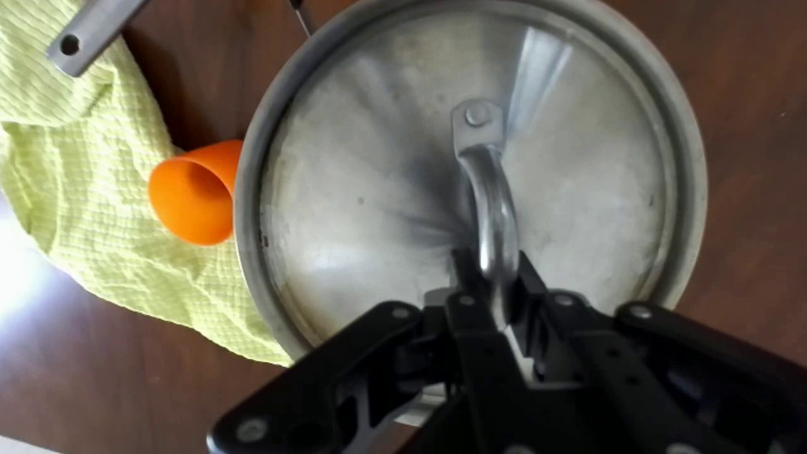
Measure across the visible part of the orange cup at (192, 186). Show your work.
Actual span ≈ 8.1 cm
Opposite edges: (186, 242), (197, 148)
Span in the image = √((197 − 186)² + (242 − 148)²) = 95 px
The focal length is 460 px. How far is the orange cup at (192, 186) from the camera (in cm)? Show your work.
Distance from the camera = focal length × actual span ÷ span in the image = 460 × 8.1 ÷ 95 = 39.2 cm
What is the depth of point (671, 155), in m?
0.20
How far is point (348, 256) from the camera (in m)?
0.20
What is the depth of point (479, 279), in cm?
14.5
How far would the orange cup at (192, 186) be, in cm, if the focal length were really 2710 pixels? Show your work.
Distance from the camera = focal length × actual span ÷ span in the image = 2710 × 8.1 ÷ 95 = 231.1 cm
